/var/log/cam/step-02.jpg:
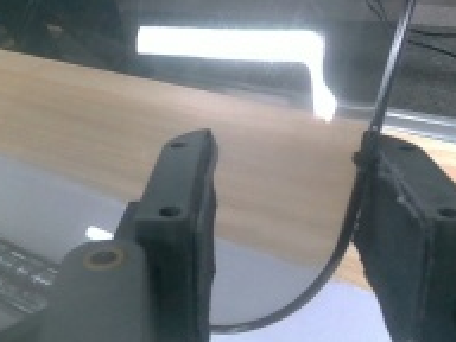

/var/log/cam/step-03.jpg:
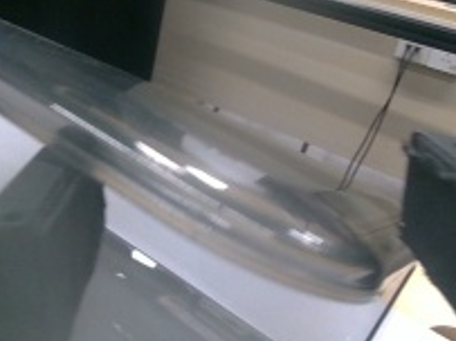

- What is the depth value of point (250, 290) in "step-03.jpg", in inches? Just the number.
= 11.8
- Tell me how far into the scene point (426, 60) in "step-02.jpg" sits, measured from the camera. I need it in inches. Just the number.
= 49.5
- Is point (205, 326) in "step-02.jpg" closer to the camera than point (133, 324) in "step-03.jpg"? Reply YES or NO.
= YES
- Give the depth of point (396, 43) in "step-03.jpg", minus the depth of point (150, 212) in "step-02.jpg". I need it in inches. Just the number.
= 48.0
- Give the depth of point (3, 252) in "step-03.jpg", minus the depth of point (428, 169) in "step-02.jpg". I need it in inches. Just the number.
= -0.8
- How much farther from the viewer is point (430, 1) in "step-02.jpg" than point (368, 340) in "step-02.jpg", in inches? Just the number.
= 47.5
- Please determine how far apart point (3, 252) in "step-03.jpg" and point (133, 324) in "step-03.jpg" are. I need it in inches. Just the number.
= 8.6
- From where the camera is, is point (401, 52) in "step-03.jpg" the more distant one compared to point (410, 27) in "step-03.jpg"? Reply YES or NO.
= YES
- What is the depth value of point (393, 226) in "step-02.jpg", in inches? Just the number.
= 3.2
